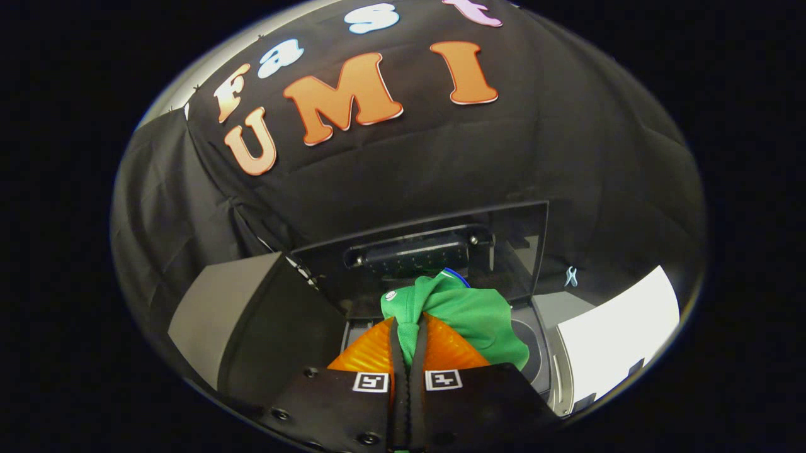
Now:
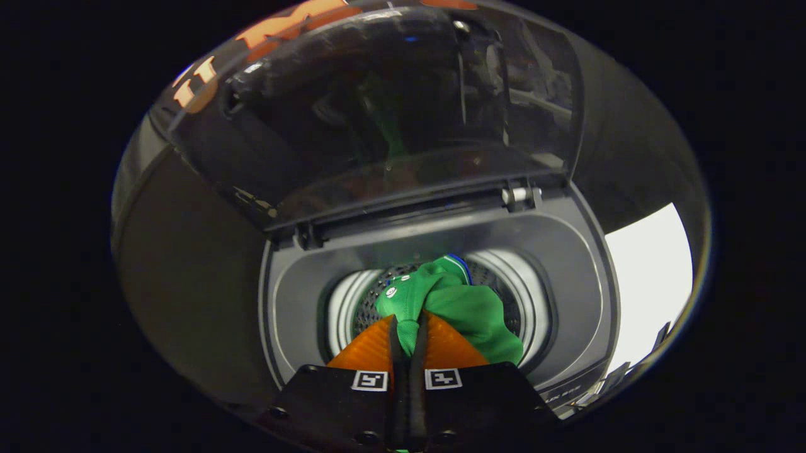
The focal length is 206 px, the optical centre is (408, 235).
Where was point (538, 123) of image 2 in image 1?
[519, 272]
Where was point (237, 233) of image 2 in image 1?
[328, 313]
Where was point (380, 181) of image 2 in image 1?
hidden
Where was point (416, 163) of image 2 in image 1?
hidden
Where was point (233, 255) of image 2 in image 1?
[325, 327]
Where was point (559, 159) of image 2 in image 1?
[534, 285]
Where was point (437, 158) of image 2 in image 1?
hidden
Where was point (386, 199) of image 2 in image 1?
hidden
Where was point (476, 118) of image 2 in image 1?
[484, 276]
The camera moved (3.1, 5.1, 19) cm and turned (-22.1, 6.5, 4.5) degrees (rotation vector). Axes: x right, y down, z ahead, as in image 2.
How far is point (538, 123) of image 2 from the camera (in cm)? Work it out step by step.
Match in image 1: (519, 272)
Lens distortion: too large to triangulate
Depth ≈ 12.8 cm
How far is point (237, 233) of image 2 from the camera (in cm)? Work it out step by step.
Match in image 1: (328, 313)
Lens distortion: too large to triangulate
Depth ≈ 20.5 cm
